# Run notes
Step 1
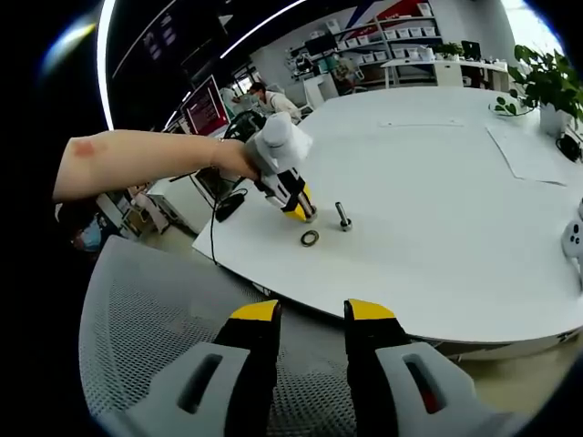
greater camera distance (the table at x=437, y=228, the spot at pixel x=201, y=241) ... the spot at pixel x=201, y=241
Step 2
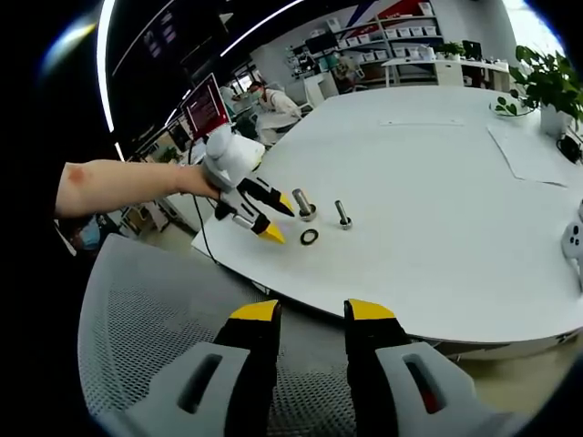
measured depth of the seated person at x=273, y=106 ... 84.0 in
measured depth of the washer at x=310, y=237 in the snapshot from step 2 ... 14.1 in
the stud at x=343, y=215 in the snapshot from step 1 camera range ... 12.3 in
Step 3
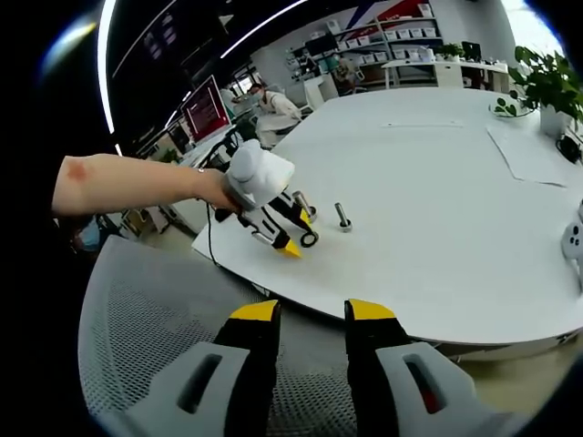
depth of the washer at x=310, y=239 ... 14.0 in
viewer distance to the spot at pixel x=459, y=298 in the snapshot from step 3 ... 6.8 in
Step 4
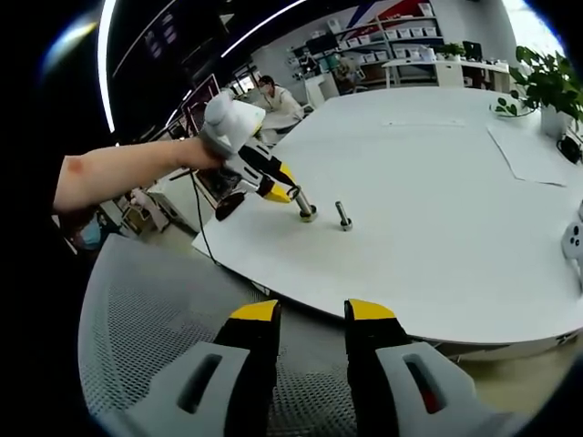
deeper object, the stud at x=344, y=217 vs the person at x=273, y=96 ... the person
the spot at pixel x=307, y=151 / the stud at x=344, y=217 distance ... 15.3 in
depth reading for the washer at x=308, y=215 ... 14.9 in
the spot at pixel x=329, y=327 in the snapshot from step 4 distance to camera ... 9.3 in
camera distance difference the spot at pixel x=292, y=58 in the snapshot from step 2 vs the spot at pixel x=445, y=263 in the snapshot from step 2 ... 134.2 in
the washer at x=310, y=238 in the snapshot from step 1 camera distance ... 14.1 in
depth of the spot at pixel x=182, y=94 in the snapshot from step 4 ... 134.1 in
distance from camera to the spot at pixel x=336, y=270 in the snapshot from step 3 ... 11.4 in
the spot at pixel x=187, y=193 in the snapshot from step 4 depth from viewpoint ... 78.7 in
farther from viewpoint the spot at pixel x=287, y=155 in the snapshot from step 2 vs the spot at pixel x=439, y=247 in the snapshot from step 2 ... the spot at pixel x=287, y=155 in the snapshot from step 2
